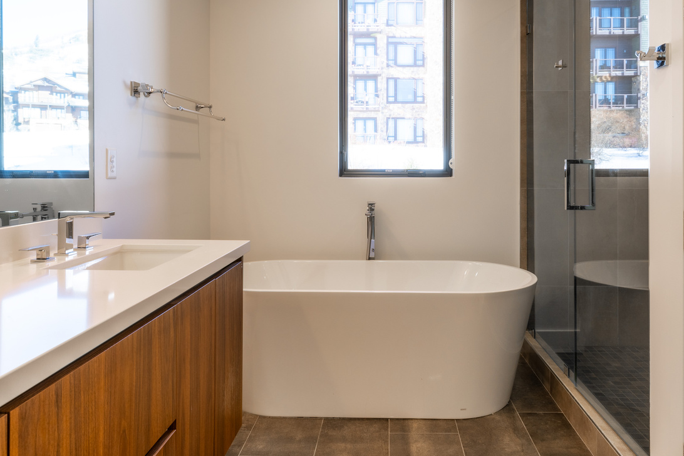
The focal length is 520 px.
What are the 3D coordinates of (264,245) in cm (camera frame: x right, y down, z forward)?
(-48, 9, 337)

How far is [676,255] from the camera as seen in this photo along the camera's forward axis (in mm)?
1388

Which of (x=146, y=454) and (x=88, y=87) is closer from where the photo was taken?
(x=146, y=454)

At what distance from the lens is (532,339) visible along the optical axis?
10.2ft

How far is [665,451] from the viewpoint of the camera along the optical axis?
152cm

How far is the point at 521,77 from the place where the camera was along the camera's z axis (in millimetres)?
3109

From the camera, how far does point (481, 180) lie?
322 cm

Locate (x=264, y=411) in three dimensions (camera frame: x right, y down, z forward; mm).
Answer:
(-347, 830, 2566)

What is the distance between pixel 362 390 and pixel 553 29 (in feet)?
6.79

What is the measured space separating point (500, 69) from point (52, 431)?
9.75 feet

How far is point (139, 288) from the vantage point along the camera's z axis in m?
1.26

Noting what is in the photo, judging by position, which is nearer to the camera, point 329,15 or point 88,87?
point 88,87

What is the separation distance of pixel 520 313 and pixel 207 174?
1.99m

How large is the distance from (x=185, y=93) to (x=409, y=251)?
1.63 m

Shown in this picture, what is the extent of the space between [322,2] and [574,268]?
2.15m

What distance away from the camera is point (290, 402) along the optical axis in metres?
2.55

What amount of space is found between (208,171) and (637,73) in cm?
244

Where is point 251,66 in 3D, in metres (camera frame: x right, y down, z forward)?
(-0.56, -1.04, 3.23)

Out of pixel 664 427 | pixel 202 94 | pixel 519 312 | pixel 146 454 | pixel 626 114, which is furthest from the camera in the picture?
pixel 202 94

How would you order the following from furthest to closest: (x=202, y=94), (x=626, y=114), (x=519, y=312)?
1. (x=202, y=94)
2. (x=519, y=312)
3. (x=626, y=114)

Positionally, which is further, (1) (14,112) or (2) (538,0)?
(2) (538,0)

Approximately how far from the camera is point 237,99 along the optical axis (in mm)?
3261

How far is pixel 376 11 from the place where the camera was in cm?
322
